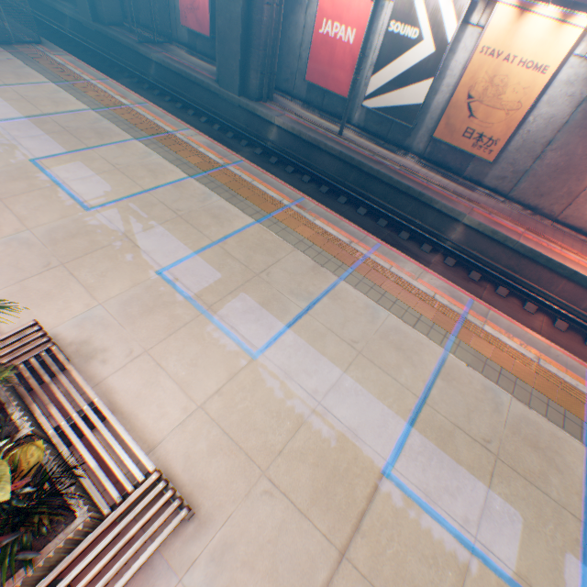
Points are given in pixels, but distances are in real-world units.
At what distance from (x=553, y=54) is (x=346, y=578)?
1478cm

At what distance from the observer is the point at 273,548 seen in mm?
3969

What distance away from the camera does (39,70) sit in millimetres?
13078

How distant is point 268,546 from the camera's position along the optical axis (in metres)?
3.98

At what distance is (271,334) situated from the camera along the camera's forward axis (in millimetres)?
6191

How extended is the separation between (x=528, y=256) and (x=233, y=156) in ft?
38.0

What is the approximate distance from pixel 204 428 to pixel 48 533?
6.79 feet

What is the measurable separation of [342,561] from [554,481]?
419cm

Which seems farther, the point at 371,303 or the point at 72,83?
the point at 72,83

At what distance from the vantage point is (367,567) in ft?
13.2

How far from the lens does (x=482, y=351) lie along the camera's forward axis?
22.9 ft

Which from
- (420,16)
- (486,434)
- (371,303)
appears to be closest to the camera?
(486,434)

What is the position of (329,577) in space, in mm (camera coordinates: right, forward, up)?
(480, 3885, -3757)

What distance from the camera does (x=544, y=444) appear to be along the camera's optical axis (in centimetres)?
568

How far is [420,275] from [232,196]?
6213 mm

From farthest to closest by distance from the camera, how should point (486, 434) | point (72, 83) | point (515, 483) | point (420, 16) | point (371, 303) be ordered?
point (72, 83) → point (420, 16) → point (371, 303) → point (486, 434) → point (515, 483)

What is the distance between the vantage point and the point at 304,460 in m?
4.73

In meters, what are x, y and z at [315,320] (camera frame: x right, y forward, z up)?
(0.49, 6.64, -0.61)

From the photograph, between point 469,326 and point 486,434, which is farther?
point 469,326

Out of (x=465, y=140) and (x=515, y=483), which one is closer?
(x=515, y=483)

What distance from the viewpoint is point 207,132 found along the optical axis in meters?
14.9

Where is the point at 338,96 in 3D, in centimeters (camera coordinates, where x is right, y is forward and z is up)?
(229, 1484, 994)

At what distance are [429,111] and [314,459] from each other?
14424 millimetres
